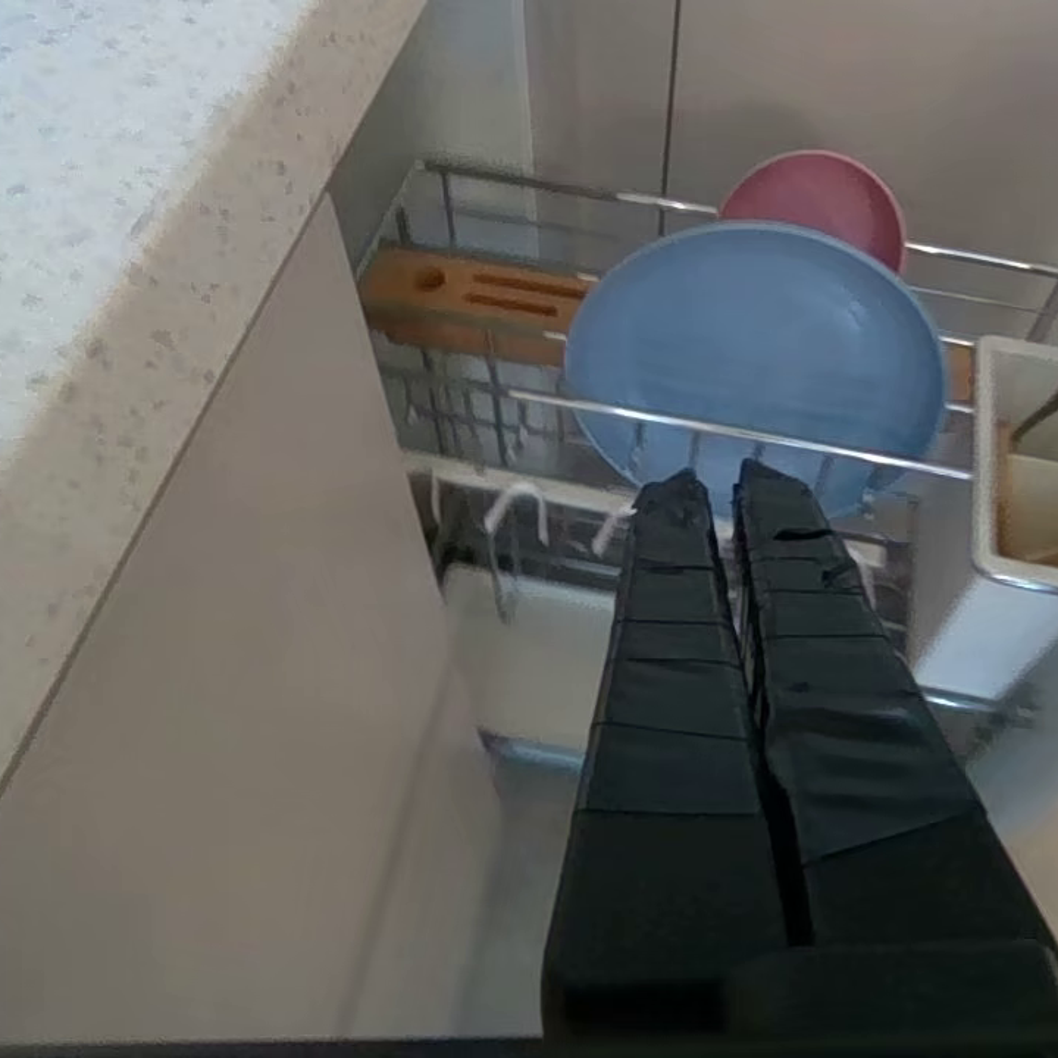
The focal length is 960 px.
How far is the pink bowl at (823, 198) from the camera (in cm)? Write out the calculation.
True size ≈ 9.4 cm
Edges: (747, 175), (903, 223)
Size in pixels = sqrt((903 - 747)^2 + (223 - 175)^2) = 163 px
Distance from the camera = focal length * true size / size in pixels = 960 * 9.4 / 163 = 55.4 cm
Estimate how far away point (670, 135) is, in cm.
68.9
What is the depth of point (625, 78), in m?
0.66
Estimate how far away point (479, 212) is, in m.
0.66
